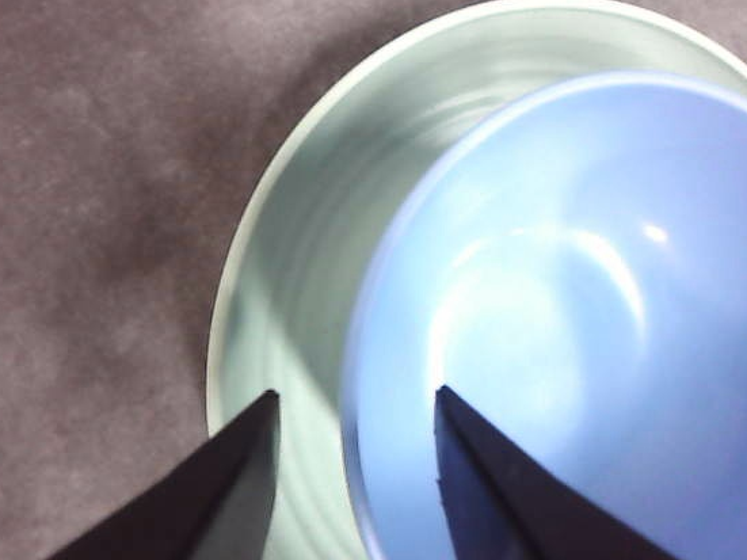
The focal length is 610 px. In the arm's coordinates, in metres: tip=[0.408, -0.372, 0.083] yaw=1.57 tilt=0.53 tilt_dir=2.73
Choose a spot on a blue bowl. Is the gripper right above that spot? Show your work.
Blue bowl: at (576, 271)
Going straight down, the gripper lands at: (364, 406)
Gap right in the image ~ 0.075 m
Gap up in the image ~ 0.032 m
Image right, in the arm's axes = (cos(yaw), sin(yaw)) = (cos(1.57), sin(1.57)) = (0.001, 1.000)
Image up, in the arm's axes = (-sin(yaw), cos(yaw)) = (-1.000, 0.001)
Move = gap right * image right + gap up * image up = 0.075 * (0.001, 1.000) + 0.032 * (-1.000, 0.001) = (-0.032, 0.075) m
Target = tip + move = (0.408, -0.372) + (-0.032, 0.075) = (0.376, -0.297) m
Length of the move = sqrt((-0.032)**2 + 0.075**2) = 0.082 m
Lined up (within 0.02 m)? 0.082 >= 0.02, so no
